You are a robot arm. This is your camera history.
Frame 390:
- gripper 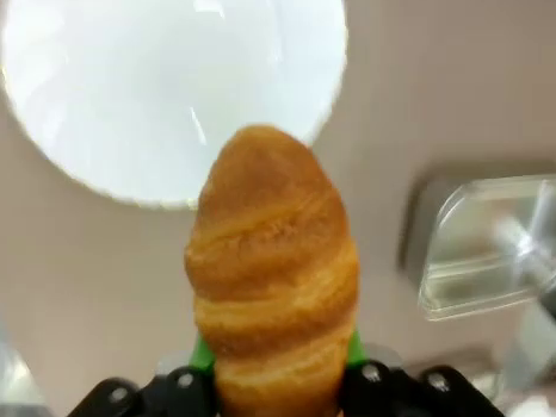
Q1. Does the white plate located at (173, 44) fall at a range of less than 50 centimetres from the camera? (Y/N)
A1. Y

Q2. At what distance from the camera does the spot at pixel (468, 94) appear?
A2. Somewhere near 31.8 centimetres.

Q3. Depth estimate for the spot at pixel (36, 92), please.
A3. Estimated at 24.1 centimetres.

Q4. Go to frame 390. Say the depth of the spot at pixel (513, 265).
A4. Looks like 40.8 centimetres.

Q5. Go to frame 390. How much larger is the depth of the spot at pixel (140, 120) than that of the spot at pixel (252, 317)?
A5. The spot at pixel (140, 120) is 17.1 centimetres farther back.

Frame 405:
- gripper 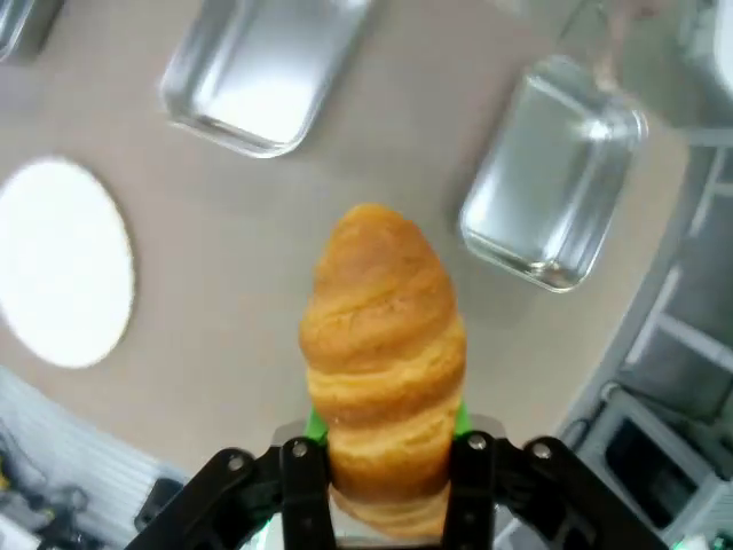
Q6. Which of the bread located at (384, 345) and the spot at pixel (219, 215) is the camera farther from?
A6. The spot at pixel (219, 215) is the more distant one.

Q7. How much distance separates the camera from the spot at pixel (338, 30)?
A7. The spot at pixel (338, 30) sits about 31.3 centimetres away.

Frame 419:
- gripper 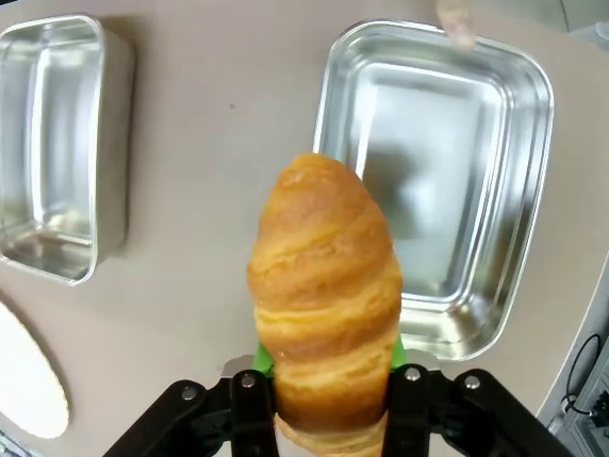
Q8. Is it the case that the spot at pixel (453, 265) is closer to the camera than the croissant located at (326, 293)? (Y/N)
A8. N

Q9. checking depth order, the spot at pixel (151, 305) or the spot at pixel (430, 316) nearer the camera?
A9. The spot at pixel (430, 316) is the nearer one.

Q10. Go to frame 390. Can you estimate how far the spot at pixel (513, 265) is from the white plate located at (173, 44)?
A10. approx 38.9 centimetres

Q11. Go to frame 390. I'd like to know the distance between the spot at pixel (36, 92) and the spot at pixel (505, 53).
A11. Best guess: 35.5 centimetres.

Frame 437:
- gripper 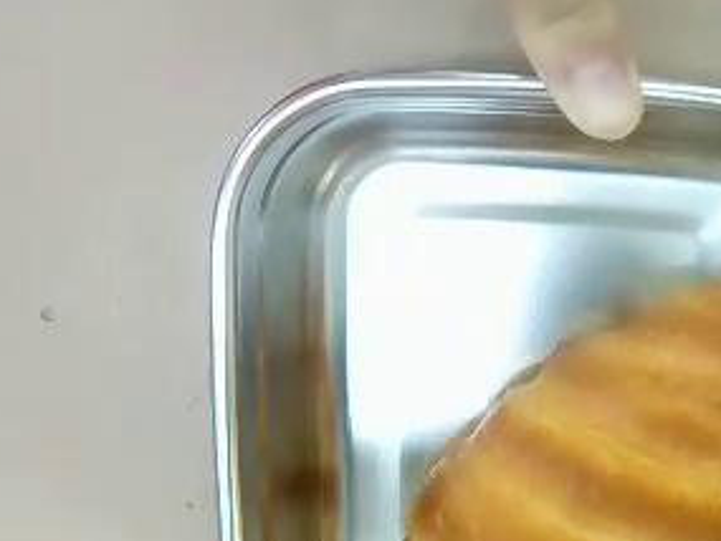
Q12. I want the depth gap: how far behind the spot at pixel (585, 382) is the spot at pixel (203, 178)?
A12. It's 4.8 centimetres farther away.

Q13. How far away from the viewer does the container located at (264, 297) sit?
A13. I'd estimate 18.1 centimetres.

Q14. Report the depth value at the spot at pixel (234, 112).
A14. It's roughly 21.7 centimetres from the lens.

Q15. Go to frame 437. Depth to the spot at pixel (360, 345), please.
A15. Approximately 21.8 centimetres.

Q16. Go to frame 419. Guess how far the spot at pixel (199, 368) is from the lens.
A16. Estimated at 30.9 centimetres.

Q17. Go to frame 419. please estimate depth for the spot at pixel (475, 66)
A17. Close to 20.4 centimetres.

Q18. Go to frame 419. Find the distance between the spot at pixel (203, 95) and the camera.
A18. Around 24.7 centimetres.

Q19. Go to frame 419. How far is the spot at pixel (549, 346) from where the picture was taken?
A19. 26.5 centimetres from the camera.

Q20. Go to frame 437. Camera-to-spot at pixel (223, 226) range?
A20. Close to 16.3 centimetres.

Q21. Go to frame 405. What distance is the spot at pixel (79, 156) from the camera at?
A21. Close to 33.4 centimetres.

